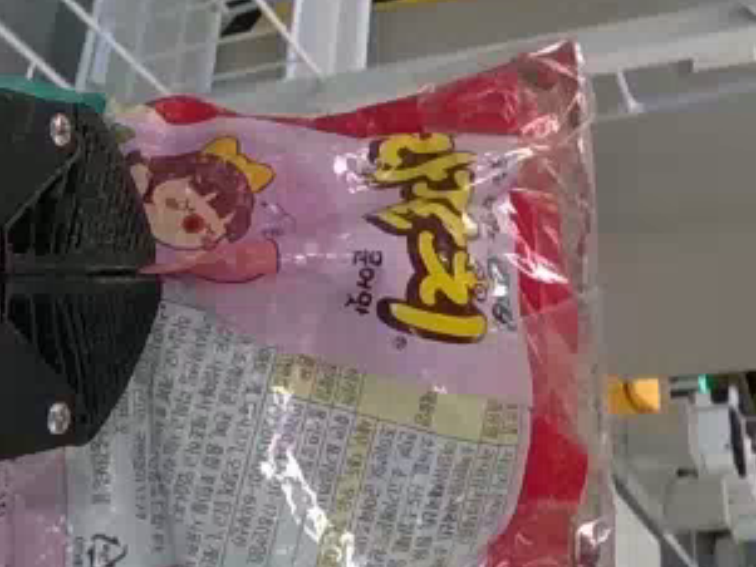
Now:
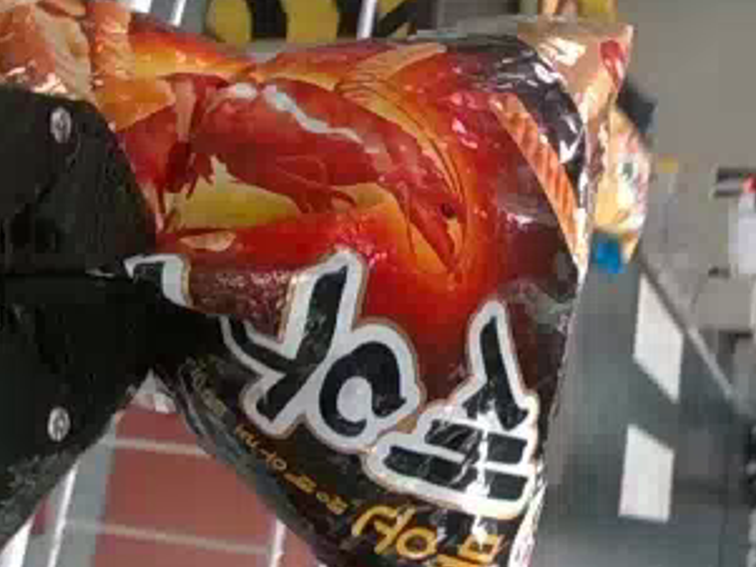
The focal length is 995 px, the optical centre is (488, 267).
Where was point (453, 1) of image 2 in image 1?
hidden
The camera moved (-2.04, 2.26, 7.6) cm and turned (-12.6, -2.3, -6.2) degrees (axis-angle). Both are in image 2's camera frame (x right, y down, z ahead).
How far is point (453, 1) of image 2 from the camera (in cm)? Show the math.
Match in image 1: hidden, so can't triangulate
Depth by eye ≈ 115.1 cm
